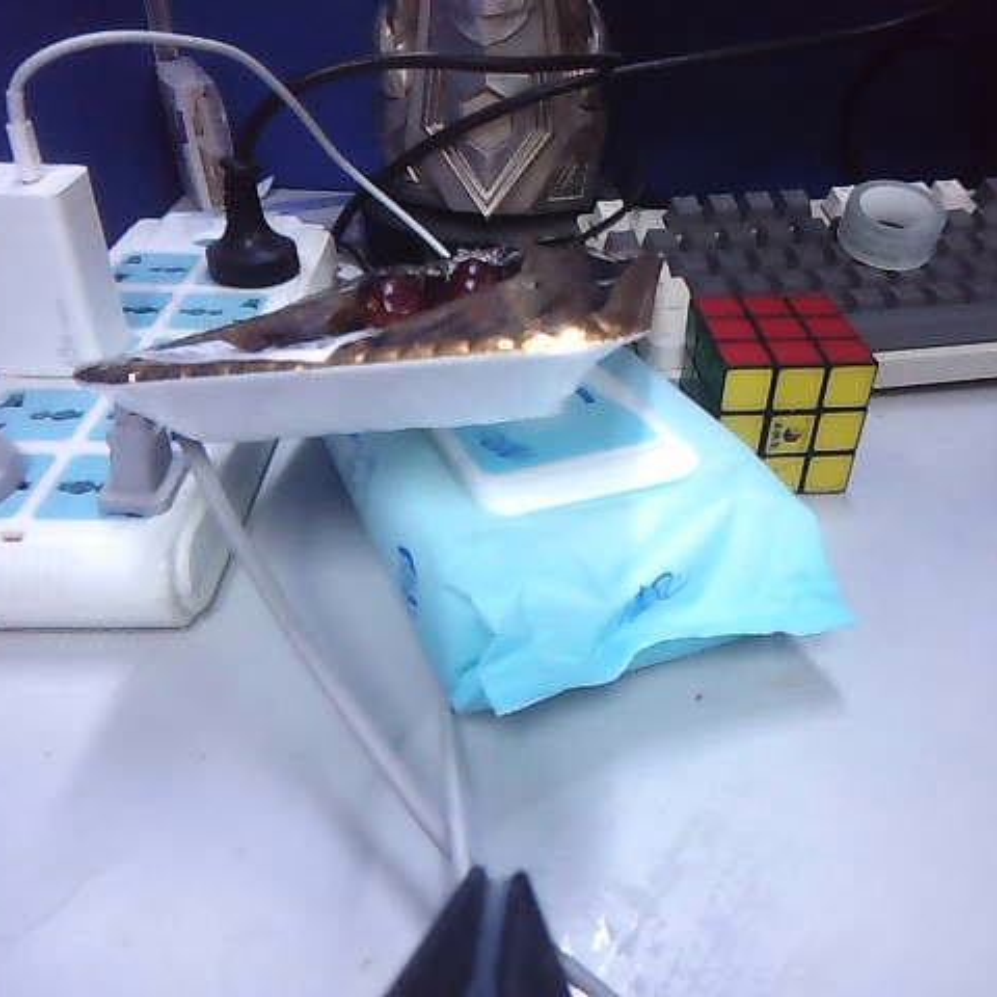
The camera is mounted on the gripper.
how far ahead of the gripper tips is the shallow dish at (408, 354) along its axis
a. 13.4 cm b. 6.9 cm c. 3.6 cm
a. 13.4 cm

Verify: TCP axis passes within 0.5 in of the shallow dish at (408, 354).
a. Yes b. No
b. No

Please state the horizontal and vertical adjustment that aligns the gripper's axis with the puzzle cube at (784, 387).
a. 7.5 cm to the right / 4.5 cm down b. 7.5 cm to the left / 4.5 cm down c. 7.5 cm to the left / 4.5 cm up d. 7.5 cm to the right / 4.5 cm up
a. 7.5 cm to the right / 4.5 cm down

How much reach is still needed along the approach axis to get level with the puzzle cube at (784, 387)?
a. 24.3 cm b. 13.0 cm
a. 24.3 cm

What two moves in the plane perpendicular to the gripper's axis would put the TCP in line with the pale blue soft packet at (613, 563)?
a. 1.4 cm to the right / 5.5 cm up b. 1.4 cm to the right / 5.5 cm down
b. 1.4 cm to the right / 5.5 cm down

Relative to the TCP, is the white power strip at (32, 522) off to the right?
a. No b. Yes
a. No

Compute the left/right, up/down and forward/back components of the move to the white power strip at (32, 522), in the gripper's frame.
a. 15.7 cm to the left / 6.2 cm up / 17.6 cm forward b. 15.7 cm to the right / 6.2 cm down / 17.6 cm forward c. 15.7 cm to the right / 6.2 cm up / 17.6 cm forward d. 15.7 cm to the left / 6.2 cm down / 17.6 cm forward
d. 15.7 cm to the left / 6.2 cm down / 17.6 cm forward

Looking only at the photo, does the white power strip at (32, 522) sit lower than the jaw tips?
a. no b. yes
a. no

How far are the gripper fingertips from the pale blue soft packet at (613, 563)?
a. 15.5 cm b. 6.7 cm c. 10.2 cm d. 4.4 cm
a. 15.5 cm

